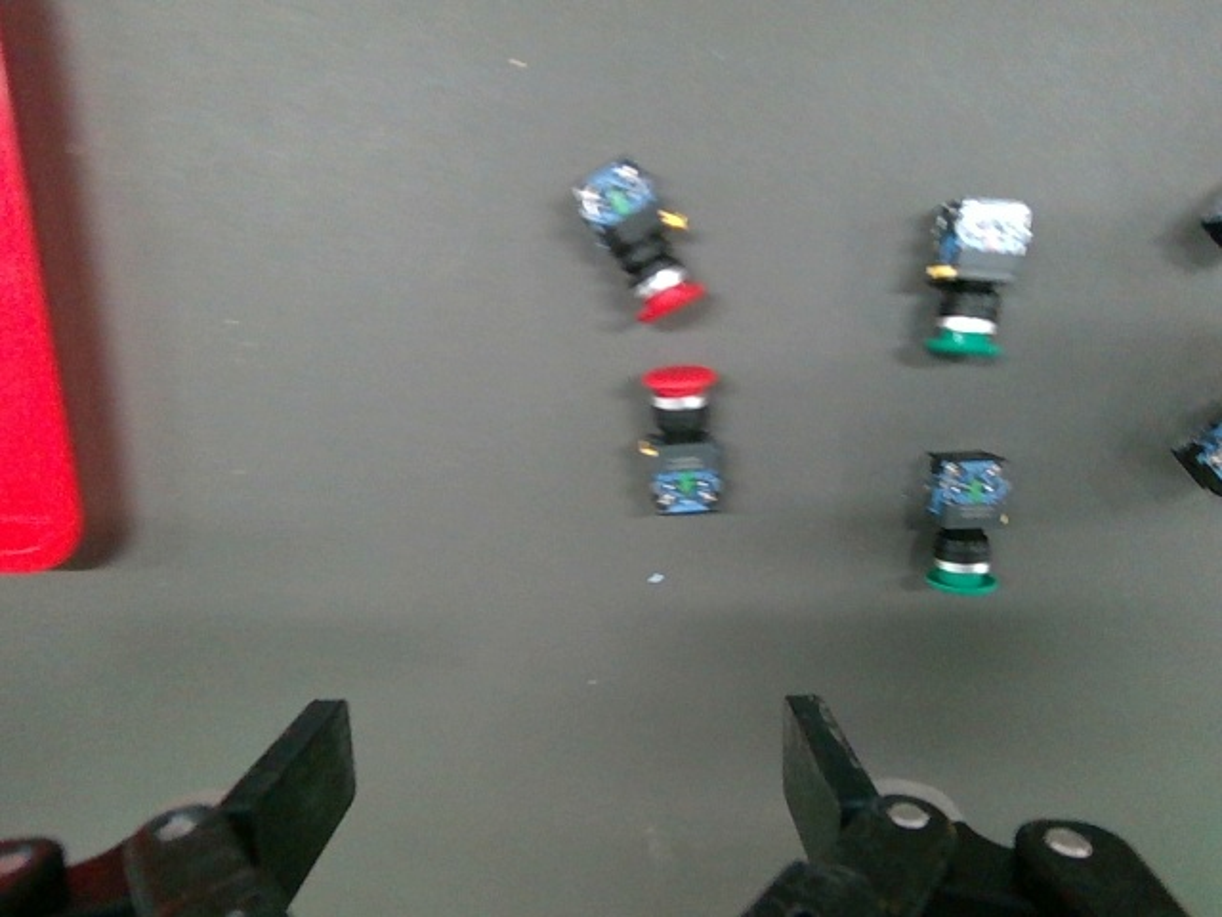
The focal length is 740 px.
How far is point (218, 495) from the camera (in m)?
0.433
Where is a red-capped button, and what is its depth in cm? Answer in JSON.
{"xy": [669, 381], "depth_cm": 38.7}
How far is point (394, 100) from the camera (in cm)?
38.2
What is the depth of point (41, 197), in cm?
39.2
